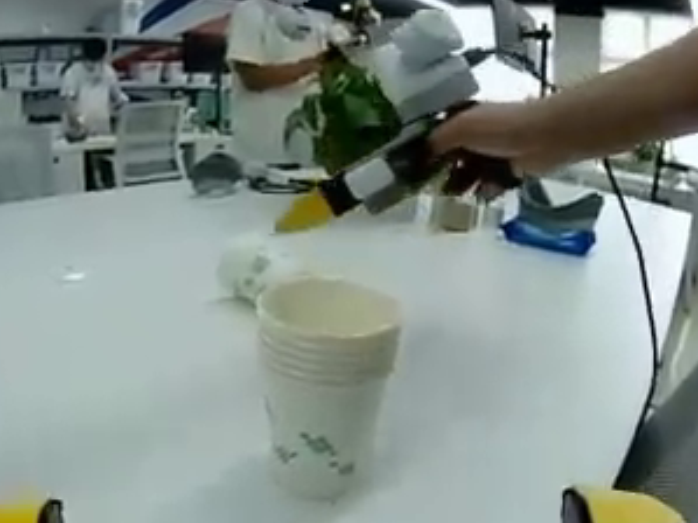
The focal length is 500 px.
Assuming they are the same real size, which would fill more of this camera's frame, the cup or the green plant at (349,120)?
the cup
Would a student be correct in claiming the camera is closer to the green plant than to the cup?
no
